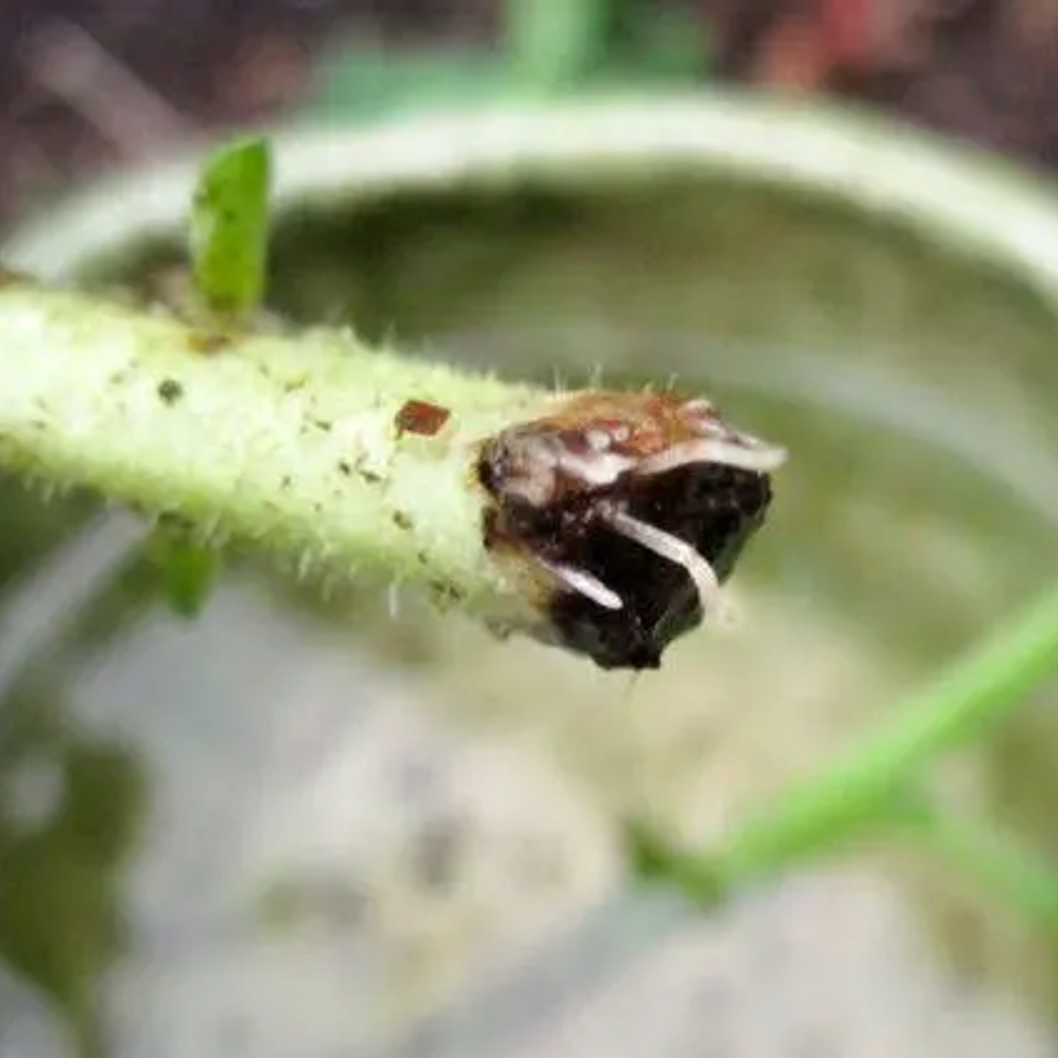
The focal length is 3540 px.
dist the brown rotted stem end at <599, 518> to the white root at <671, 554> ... 0.1 inches.
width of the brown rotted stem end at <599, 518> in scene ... 0.4 inches.
